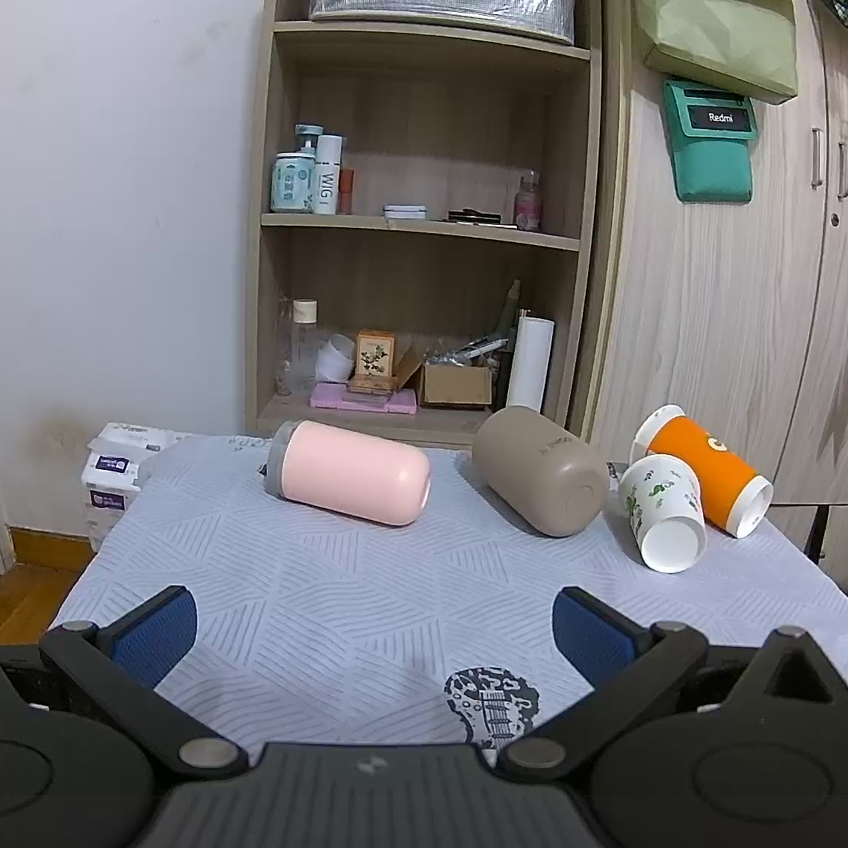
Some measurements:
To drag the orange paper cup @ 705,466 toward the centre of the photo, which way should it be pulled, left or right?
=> Left.
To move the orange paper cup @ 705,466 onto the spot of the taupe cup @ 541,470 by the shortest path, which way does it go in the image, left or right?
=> Left.
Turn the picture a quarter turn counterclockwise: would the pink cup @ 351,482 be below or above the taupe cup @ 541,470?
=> Below.
